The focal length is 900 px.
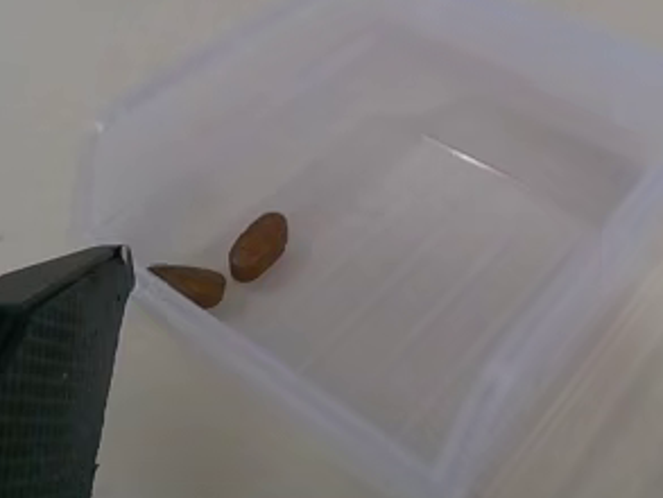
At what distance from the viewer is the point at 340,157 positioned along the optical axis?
25.1cm

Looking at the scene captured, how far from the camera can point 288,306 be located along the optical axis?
0.214 m

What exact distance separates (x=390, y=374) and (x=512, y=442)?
0.030 m

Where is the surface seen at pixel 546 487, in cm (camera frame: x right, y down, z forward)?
(4.2, 4.7, 17.7)

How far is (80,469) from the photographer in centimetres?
8.7

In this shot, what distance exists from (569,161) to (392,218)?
0.054m

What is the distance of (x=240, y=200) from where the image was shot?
24.1cm

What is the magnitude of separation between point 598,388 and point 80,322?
0.135 metres

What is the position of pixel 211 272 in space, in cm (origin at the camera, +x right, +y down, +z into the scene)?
(-2.9, 0.6, 22.0)

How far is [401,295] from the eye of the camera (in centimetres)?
21.6

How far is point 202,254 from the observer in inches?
8.96

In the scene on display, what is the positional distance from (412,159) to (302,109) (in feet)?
0.127

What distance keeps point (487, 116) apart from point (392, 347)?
0.292 ft

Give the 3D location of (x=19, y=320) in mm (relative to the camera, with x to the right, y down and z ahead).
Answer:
(-26, 6, 76)

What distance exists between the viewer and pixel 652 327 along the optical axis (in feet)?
0.673

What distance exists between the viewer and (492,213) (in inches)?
9.23

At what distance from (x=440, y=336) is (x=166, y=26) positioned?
0.151 m

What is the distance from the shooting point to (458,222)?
9.17 inches
